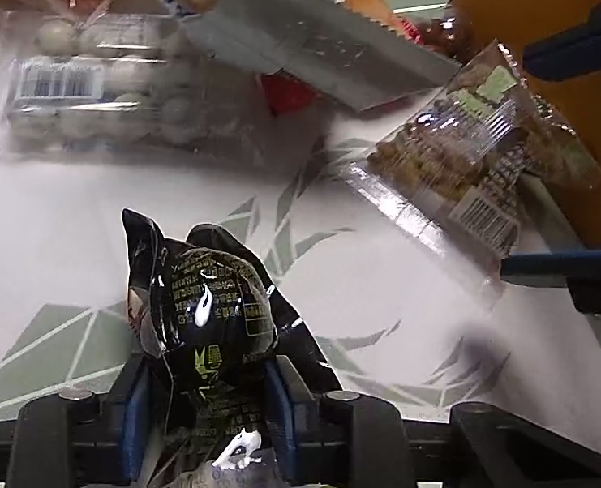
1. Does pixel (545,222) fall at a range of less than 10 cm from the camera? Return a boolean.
False
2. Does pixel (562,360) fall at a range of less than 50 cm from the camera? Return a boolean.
True
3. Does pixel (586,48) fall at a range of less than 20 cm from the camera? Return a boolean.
True
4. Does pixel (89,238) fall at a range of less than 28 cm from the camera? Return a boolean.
True
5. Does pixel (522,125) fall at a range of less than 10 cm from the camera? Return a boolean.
False
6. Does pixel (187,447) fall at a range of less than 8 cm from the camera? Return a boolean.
False
